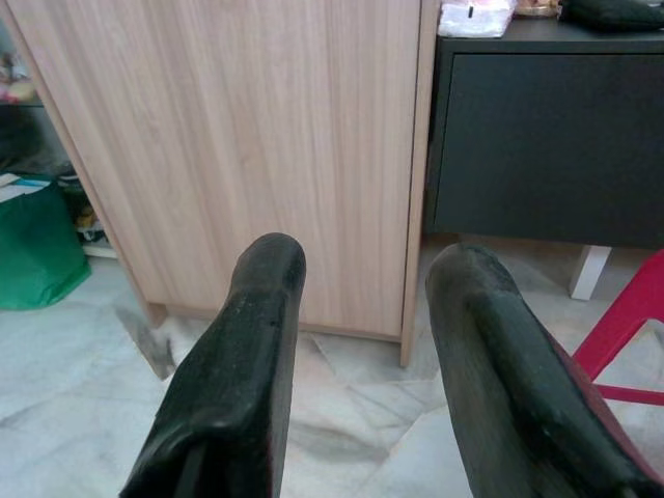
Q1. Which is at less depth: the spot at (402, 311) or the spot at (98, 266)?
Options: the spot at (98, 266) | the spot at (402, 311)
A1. the spot at (402, 311)

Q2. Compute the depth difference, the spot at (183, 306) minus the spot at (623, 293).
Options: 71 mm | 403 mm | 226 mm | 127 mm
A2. 403 mm

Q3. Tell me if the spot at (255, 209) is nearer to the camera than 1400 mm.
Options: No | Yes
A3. Yes

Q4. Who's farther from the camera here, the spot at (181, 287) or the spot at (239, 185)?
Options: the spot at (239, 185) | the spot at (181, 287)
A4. the spot at (181, 287)

